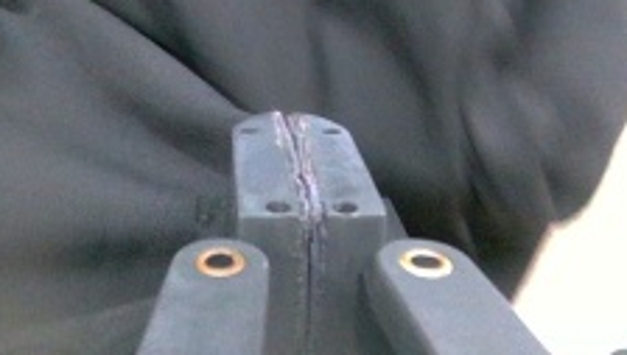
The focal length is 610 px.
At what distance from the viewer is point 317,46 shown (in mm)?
185

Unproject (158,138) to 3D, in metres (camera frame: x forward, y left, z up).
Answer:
(0.164, 0.043, 0.011)

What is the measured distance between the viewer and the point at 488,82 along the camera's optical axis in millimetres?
183

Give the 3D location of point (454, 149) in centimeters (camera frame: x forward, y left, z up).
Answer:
(17.4, -3.8, 0.8)

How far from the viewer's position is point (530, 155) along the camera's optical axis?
17.6cm

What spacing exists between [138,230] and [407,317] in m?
0.092

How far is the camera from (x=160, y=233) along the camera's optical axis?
0.474ft

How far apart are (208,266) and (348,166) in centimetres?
2.9

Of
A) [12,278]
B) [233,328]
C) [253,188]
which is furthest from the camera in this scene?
[12,278]

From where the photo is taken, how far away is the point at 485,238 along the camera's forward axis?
0.580 ft

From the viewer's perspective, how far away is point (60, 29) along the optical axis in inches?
6.64

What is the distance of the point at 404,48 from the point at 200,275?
0.427 ft

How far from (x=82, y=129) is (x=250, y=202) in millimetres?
95

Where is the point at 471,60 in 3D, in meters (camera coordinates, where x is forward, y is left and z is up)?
(0.185, -0.046, 0.035)

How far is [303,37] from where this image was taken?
185 mm

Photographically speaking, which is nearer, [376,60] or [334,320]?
[334,320]

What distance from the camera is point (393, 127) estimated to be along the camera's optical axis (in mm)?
178

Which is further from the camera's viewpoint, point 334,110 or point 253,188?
point 334,110

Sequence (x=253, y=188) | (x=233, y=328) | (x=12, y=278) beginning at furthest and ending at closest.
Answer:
(x=12, y=278) > (x=253, y=188) > (x=233, y=328)

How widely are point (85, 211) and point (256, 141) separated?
6.5 centimetres

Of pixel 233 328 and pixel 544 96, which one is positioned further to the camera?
pixel 544 96

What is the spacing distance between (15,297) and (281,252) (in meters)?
0.085

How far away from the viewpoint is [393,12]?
7.29 inches
